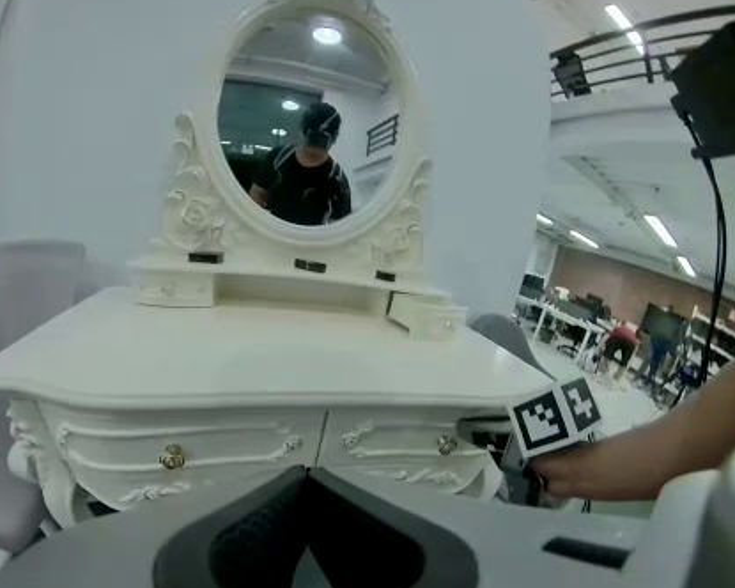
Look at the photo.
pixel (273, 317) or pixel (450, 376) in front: pixel (450, 376)
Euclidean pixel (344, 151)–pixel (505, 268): 26.0 in
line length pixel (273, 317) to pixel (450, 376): 13.8 in
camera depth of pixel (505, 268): 37.3 in
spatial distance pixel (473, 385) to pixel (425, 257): 17.8 in
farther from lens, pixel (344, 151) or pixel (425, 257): pixel (425, 257)
